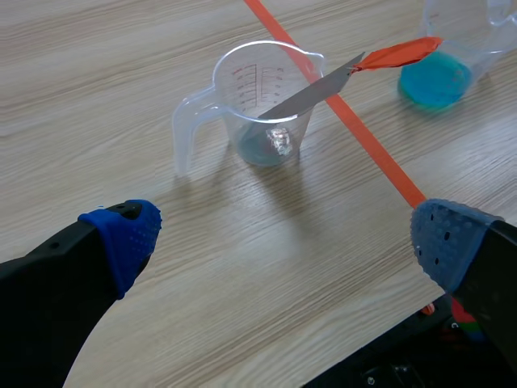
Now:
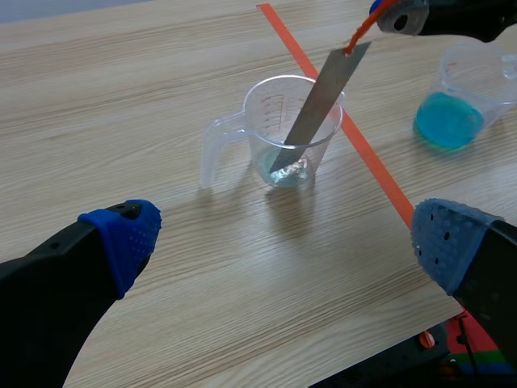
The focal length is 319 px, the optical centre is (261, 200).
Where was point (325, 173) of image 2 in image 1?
[309, 147]
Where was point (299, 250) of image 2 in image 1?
[290, 234]
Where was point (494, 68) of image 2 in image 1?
[480, 15]
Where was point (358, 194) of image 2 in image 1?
[346, 166]
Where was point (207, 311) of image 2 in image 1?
[197, 311]
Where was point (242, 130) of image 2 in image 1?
[215, 107]
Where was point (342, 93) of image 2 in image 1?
[321, 58]
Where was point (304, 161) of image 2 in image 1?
[286, 136]
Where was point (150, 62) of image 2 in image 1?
[105, 43]
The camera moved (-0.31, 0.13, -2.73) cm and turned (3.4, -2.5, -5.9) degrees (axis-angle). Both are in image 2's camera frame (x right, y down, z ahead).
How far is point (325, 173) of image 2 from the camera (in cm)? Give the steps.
In image 1: (309, 147)
Lens distortion: small
Corrected for the turn = (309, 147) rotated by (-3.4, 2.5, 5.9) degrees = (327, 172)
Shift in x = 327 - 325 = 2 px, too small to triangulate
Depth by eye ~ 36.4 cm
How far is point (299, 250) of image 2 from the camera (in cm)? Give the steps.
In image 1: (290, 234)
Lens distortion: small
Corrected for the turn = (290, 234) rotated by (-3.4, 2.5, 5.9) degrees = (300, 257)
Shift in y = 257 - 250 = 7 px, too small to triangulate
Depth by eye ~ 31.8 cm
